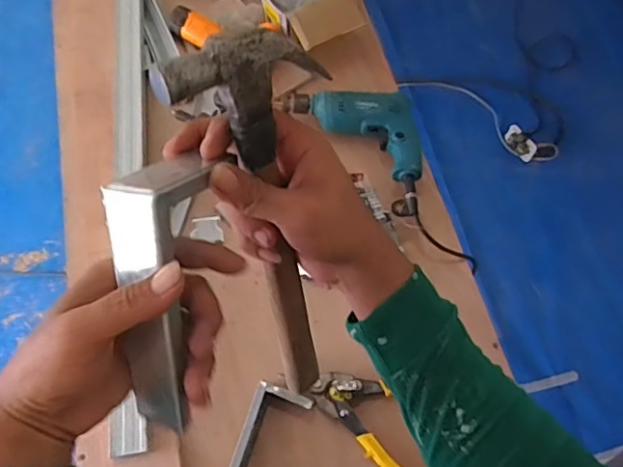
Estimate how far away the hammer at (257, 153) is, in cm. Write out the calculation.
Edge pixels: (172, 59), (318, 379)
Actual size across the line of sight ≈ 25.0 cm
Size in the image = √((318 - 172)² + (379 - 59)²) = 352 px
Focal length ≈ 550 px
Distance from the camera = focal length · actual size / size in the image = 550 · 25.0 / 352 = 39.1 cm
